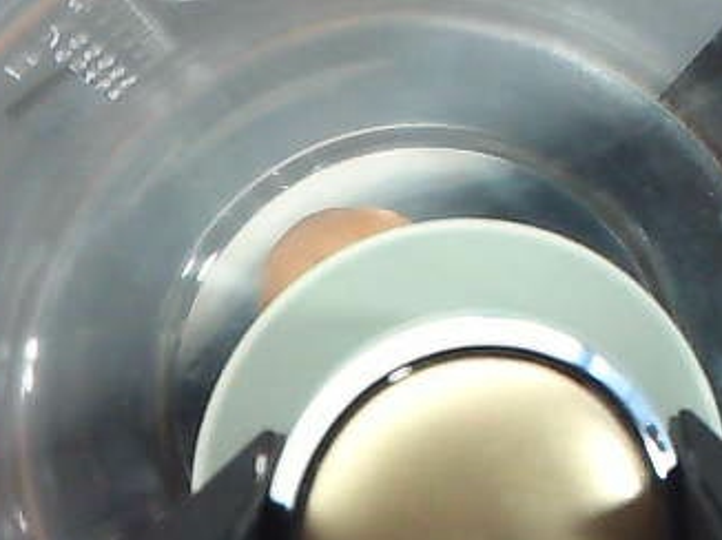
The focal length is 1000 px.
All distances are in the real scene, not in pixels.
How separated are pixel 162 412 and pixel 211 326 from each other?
0.024 m

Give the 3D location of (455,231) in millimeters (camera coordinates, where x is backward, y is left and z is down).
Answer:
(-127, -12, -5)

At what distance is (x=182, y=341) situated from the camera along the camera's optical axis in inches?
10.50

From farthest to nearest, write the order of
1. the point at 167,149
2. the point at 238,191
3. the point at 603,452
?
the point at 238,191, the point at 167,149, the point at 603,452

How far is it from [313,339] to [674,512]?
49mm

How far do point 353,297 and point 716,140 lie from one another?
149 millimetres

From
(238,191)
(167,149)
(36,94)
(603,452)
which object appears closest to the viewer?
(603,452)

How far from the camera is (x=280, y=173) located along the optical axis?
266mm

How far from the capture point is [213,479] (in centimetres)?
11.4

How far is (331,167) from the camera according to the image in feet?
0.892

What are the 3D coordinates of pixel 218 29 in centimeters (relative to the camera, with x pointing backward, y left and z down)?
(-21.4, 3.0, -5.0)

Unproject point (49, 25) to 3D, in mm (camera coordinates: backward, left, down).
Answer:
(-183, 54, -43)

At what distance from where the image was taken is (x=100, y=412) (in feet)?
0.832

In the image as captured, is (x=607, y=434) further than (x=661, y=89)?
No

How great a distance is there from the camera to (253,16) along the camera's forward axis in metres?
0.215

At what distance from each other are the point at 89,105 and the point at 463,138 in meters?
0.102

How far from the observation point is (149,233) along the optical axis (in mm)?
252

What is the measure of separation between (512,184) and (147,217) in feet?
0.313

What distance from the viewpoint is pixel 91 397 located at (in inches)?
9.89

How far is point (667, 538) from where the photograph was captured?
10.7cm

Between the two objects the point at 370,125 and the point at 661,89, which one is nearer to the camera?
the point at 661,89

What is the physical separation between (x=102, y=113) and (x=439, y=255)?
0.113 meters
